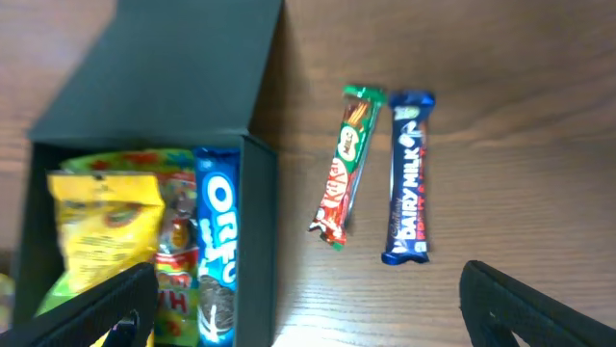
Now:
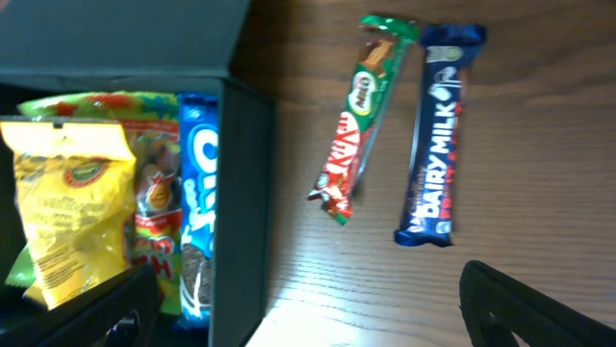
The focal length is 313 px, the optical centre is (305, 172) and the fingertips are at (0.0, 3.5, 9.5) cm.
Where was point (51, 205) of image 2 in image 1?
[91, 243]
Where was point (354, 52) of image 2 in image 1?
[339, 113]
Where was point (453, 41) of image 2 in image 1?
[412, 104]
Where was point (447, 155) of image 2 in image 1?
[417, 188]
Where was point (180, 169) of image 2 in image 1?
[196, 211]
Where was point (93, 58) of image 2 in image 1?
[136, 123]
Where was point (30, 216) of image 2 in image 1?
[73, 253]
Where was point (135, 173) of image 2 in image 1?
[162, 216]
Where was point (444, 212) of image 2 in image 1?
[419, 234]
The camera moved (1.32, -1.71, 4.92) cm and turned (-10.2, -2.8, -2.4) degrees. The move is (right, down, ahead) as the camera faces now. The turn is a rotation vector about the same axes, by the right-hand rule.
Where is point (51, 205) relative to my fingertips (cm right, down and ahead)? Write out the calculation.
In image 1: (91, 243)
Lens distortion: small
Corrected for the turn = (91, 243) rotated by (10.2, 2.8, 2.4) degrees = (115, 177)
Parallax in x = 115 - 51 = 64 px
Pixels from centre = 115 - 305 = -190 px
Depth = (focal length · move right - pixels from centre · move ahead) / parallax = (313 · 1.32 - (-190) · 4.92) / 64 = (413.16 - (-934.8)) / 64 = 1347.96 / 64 = 21.1 cm
Right of the camera ≈ -17.3 cm
Down from the camera ≈ 2.3 cm
Offset = (right, down, depth) - fingertips = (-17.3, 2.3, 21.1) - (0.0, 3.5, 9.5) = (-17.3, -1.2, 11.6) cm
Between the fingers? no
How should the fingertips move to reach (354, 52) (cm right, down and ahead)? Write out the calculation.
In image 1: (339, 113)
Lens distortion: small
Corrected for the turn = (339, 113) rotated by (10.2, 2.8, 2.4) degrees = (361, 54)
Parallax in x = 361 - 354 = 7 px, too small to triangulate
Depth by eye ≈ 22.7 cm
Right of the camera = (x - centre x) · depth / focal length = (354 - 305) · 22.7 / 313 = 3.6 cm
Down from the camera = (y - centre y) · depth / focal length = (52 - 172) · 22.7 / 313 = -8.7 cm
Offset = (right, down, depth) - fingertips = (3.6, -8.7, 22.7) - (0.0, 3.5, 9.5) = (3.6, -12.2, 13.2) cm
Between the fingers? no
